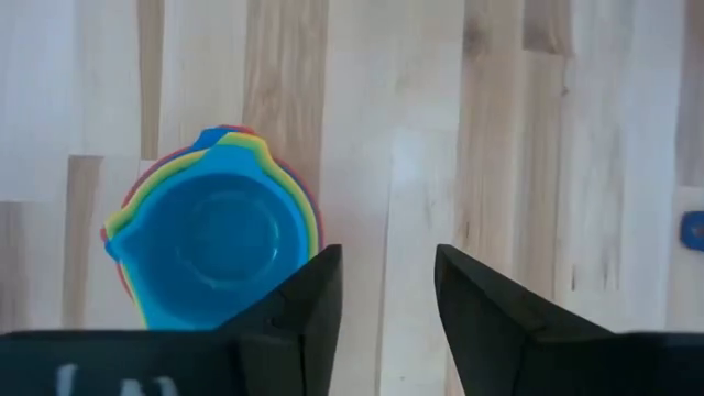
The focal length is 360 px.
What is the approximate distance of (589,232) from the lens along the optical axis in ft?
0.814

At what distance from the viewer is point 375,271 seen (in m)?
0.218

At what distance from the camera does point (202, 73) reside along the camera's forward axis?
197mm

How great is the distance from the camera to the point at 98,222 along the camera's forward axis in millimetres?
188

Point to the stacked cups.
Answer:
[215, 244]

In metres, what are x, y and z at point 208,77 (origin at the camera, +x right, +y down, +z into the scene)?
(-0.083, -0.069, 0.197)

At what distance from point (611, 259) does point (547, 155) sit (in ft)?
0.295

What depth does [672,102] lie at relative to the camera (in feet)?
0.857

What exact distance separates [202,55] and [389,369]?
0.707 feet

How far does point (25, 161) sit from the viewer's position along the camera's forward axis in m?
0.181

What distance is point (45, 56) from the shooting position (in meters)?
0.182

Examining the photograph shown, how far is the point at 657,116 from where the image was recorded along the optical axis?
0.848ft

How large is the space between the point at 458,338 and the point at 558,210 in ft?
0.646

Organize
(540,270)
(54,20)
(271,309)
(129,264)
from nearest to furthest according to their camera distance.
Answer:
(271,309), (129,264), (54,20), (540,270)

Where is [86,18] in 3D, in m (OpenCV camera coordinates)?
(-0.142, -0.097, 0.185)

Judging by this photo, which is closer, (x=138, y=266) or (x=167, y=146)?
(x=138, y=266)
